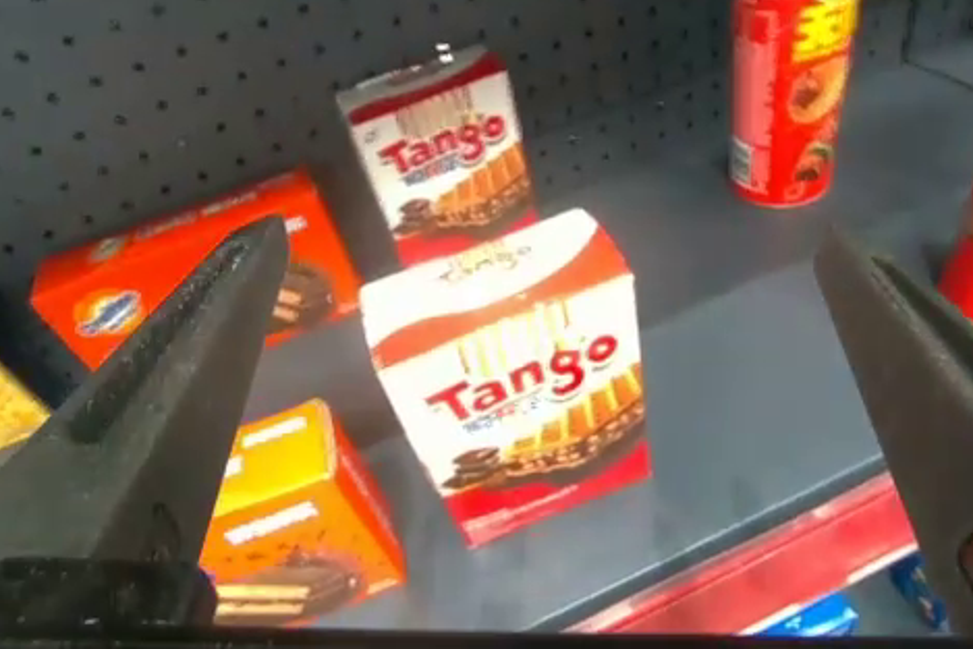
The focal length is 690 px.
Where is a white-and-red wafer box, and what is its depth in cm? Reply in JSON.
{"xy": [501, 326], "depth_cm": 24.3}
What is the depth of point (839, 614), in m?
0.542
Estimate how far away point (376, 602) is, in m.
0.320
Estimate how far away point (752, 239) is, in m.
0.455
